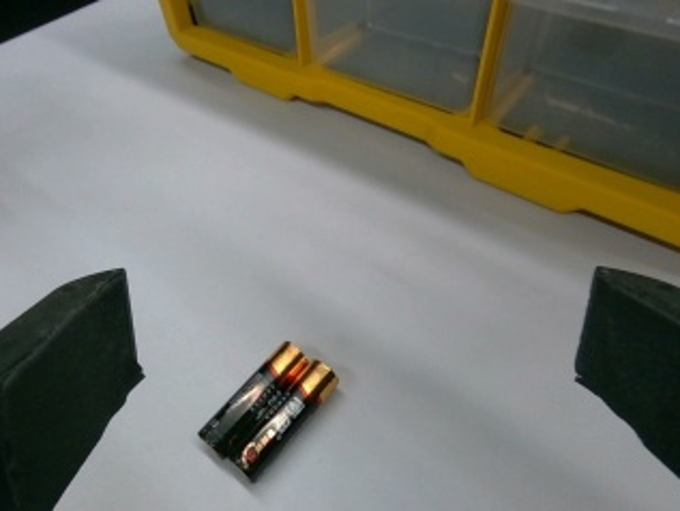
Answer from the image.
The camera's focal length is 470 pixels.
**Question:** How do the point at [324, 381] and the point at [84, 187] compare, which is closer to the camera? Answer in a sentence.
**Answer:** The closer one is the point at [324, 381].

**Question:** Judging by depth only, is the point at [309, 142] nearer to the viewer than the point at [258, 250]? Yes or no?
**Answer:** no

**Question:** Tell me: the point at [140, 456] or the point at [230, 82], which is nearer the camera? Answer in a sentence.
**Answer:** The point at [140, 456] is closest.

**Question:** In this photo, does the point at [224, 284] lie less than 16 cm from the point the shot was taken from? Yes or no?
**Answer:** no

